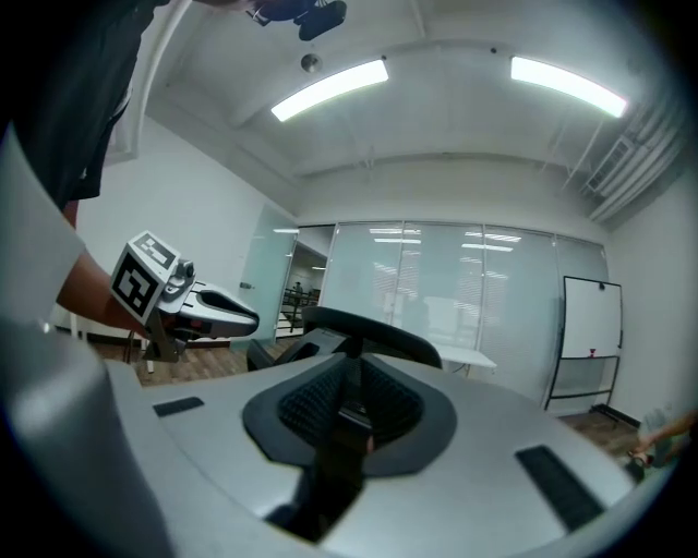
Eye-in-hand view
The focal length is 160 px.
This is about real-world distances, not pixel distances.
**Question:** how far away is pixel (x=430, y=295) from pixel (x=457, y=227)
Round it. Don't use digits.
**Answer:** Ninety-seven centimetres

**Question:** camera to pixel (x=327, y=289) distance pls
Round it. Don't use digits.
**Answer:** Two hundred forty-three centimetres

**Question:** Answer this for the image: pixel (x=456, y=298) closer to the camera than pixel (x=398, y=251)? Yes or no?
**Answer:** Yes

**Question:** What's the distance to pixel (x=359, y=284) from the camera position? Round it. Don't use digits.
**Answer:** Two hundred twenty-four centimetres

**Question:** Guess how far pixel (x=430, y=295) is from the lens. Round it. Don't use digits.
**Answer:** One hundred eighty-three centimetres

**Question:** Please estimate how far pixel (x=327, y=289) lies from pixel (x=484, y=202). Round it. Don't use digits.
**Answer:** Two hundred fifty-four centimetres

